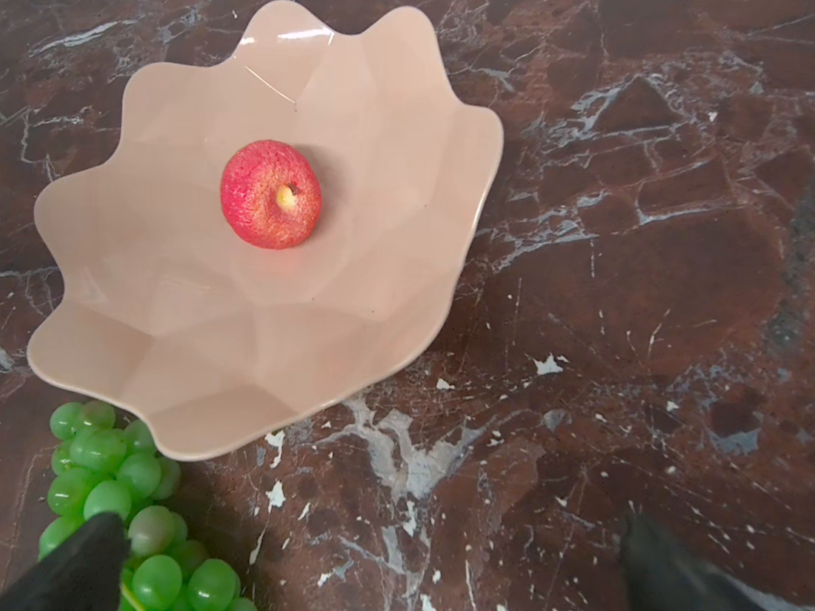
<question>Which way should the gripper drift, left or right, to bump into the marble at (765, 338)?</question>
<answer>right</answer>
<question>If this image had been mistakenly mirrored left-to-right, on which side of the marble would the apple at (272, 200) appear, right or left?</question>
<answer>right</answer>
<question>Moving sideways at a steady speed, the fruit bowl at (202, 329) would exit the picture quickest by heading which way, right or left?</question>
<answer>left</answer>
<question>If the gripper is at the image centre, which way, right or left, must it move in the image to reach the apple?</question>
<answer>left</answer>
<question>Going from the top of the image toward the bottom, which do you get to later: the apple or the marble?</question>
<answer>the marble</answer>
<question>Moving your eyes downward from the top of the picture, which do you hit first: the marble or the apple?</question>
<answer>the apple</answer>
